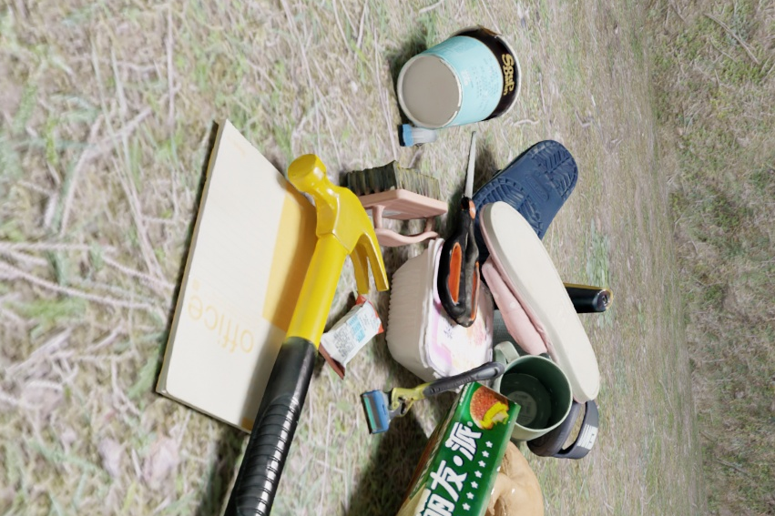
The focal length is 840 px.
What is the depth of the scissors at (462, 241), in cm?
84.9
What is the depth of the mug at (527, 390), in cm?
94.1
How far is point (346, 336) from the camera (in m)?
0.721
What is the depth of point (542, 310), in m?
0.932
